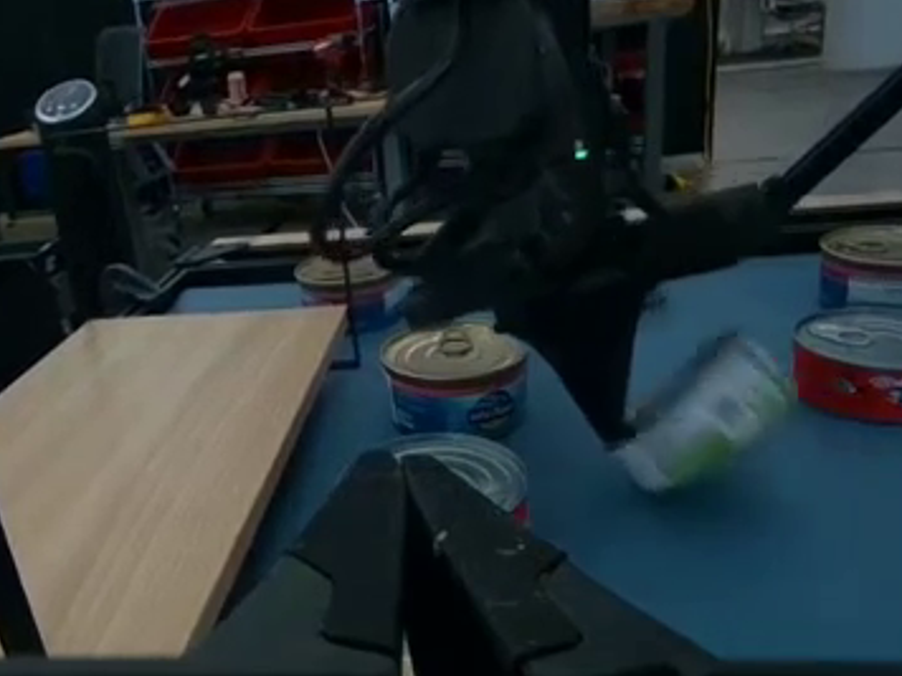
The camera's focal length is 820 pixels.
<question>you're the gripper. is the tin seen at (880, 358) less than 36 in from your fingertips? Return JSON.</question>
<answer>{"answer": true}</answer>
